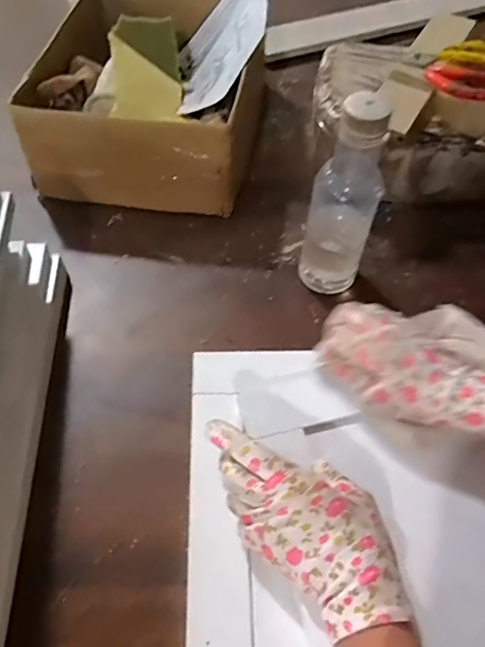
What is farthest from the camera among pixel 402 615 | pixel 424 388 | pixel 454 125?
pixel 454 125

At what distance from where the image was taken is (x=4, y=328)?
1.542 ft

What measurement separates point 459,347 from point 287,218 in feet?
0.914

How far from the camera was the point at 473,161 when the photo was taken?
1.945ft

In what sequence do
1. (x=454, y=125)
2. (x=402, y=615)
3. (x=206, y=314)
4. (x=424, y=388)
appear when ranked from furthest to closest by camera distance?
(x=454, y=125), (x=206, y=314), (x=424, y=388), (x=402, y=615)

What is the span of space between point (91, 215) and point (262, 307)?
245 millimetres

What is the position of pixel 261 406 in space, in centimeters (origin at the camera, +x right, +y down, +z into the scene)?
(1.7, 7.5, 45.7)

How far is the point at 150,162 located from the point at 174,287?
14.2 cm

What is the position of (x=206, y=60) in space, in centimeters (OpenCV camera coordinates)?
(-5.1, -37.2, 74.2)

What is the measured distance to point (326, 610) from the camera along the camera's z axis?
0.332 m

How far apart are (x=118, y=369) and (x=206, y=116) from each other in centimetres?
37.1

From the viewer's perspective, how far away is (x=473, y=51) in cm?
58.0

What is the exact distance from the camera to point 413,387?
15.56 inches

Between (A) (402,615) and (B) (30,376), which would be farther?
(B) (30,376)

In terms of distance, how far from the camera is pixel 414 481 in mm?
418

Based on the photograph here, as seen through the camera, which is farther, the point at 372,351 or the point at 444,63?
the point at 444,63

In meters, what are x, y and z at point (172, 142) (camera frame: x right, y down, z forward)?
(-0.075, -0.192, 0.552)

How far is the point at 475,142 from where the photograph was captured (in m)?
0.574

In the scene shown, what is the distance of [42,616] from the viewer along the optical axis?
387 millimetres

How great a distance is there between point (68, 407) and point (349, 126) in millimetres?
353

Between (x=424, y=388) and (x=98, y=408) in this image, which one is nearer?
(x=424, y=388)

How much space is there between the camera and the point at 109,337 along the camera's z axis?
1.757 feet

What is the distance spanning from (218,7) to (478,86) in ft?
1.258
